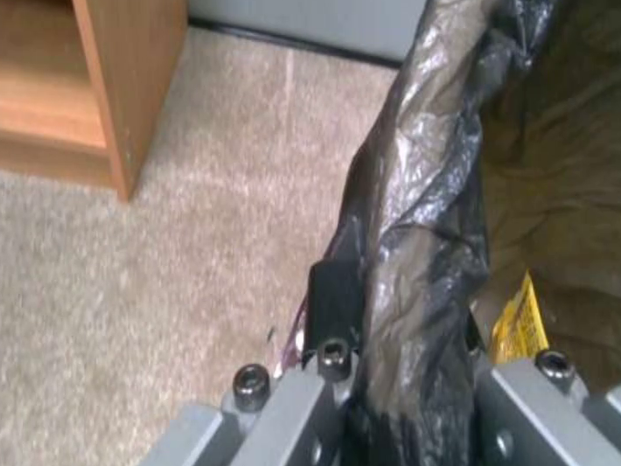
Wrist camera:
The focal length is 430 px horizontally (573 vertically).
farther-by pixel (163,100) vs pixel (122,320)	14.9 cm
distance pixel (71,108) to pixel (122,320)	20.6 cm
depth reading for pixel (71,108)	54.0 cm
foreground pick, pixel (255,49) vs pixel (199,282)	pixel (199,282)
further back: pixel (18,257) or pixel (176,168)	pixel (176,168)
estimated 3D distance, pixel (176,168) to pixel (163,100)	9.2 cm
